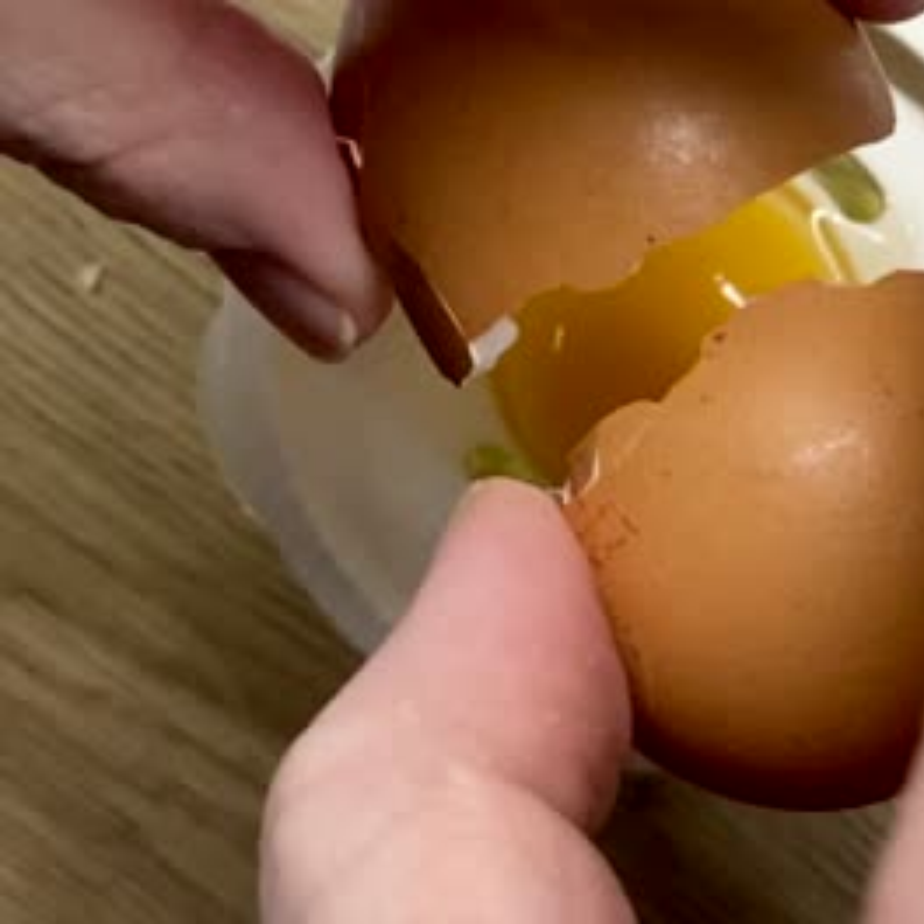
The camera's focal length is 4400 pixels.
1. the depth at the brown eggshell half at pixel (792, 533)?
12.8in, roughly.
